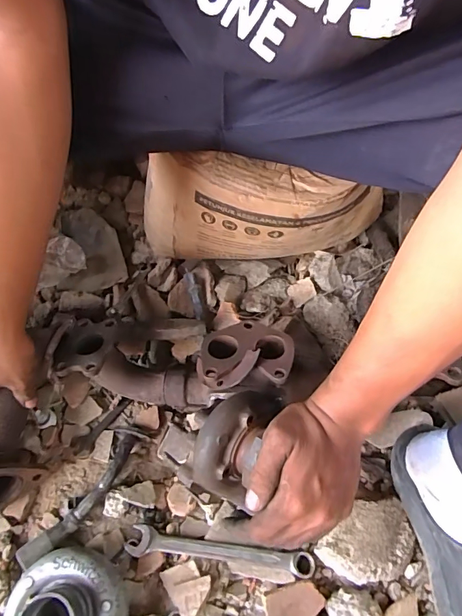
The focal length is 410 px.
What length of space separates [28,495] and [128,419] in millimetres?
146

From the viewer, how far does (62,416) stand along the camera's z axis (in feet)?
1.857

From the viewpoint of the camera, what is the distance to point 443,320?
24.6 centimetres

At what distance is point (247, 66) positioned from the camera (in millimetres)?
266

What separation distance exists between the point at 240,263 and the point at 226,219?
0.408 ft

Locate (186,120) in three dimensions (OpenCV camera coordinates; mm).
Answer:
(-38, -159, 351)

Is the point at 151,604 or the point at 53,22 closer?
the point at 53,22

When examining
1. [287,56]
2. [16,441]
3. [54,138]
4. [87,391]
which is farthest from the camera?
[87,391]

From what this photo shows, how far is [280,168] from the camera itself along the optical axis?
18.59 inches

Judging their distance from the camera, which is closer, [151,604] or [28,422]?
[151,604]

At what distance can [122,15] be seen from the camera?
31.7cm

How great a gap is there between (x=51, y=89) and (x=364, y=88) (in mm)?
225

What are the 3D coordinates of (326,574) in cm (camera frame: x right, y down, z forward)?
(10.4, 29.0, 45.2)

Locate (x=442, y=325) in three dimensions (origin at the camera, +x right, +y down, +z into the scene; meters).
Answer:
(0.127, 0.010, 0.248)

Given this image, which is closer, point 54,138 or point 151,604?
point 54,138

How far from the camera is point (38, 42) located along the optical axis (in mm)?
281

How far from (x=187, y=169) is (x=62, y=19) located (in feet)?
0.699

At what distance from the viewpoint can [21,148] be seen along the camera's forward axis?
31.1cm

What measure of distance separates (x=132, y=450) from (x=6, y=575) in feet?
0.599

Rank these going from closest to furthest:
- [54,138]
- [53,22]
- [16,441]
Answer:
[53,22], [54,138], [16,441]

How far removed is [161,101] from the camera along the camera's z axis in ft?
1.126

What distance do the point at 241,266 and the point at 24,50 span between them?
0.400 meters

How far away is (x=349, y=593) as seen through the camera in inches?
16.92
